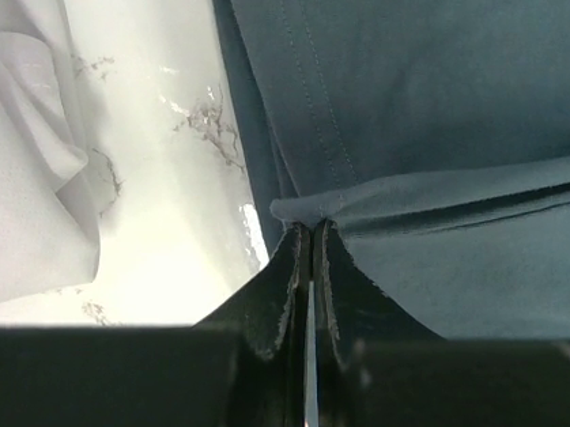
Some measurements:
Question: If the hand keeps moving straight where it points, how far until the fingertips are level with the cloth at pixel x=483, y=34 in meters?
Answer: 0.042 m

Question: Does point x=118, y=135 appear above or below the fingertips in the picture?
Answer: above

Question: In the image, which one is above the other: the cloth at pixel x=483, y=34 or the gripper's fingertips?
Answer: the cloth at pixel x=483, y=34

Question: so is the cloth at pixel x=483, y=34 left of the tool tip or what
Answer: no

